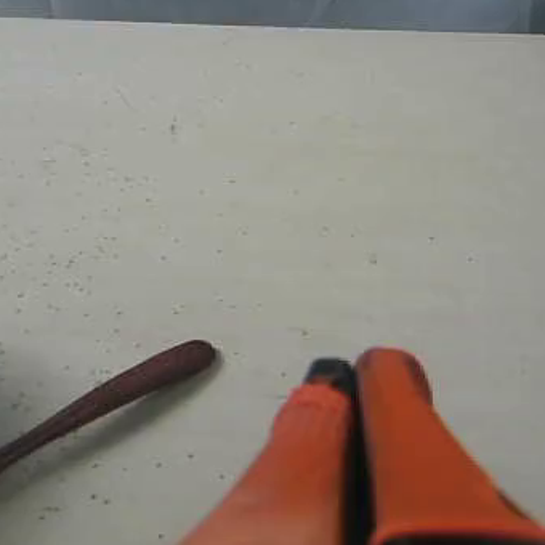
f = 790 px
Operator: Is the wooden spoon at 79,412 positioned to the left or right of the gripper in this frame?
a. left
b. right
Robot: a
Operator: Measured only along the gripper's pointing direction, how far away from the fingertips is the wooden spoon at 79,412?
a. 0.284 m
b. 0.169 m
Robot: b
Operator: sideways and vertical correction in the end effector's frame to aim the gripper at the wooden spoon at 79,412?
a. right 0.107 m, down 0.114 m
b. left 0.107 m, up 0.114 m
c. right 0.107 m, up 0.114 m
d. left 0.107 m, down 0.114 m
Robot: d
